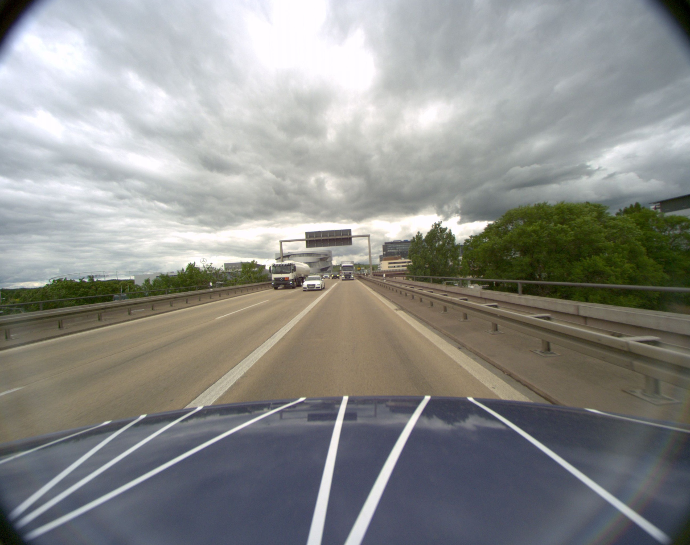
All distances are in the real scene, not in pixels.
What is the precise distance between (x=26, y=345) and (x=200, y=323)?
14.2 ft

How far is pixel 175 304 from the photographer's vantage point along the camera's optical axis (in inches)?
610

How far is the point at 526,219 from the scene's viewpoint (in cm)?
3889

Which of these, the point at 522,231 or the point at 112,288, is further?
the point at 112,288

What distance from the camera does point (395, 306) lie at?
11.1 m

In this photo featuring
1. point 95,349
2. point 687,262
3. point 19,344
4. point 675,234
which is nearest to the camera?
point 95,349

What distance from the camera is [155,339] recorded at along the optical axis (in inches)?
285

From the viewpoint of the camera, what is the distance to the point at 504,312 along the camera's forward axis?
629 centimetres

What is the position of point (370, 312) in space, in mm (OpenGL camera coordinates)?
(969, -1501, -9746)

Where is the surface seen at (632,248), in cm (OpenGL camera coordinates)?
(4162, 384, -3523)

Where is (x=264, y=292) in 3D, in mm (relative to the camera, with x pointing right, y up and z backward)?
(-8192, -1719, -24254)

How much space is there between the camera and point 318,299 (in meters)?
15.9

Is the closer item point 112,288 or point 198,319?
point 198,319

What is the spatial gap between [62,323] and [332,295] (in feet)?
42.8

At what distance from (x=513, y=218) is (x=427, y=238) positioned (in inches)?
702

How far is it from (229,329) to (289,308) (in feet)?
13.8

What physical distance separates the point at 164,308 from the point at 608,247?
5151 centimetres

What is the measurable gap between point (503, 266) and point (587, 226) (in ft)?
38.7

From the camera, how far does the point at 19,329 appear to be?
23.7 feet

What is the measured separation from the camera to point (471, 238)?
58.3 m

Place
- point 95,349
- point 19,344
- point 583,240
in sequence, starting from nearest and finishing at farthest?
point 95,349
point 19,344
point 583,240

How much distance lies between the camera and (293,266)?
27.0 metres

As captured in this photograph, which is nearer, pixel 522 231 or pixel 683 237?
pixel 522 231
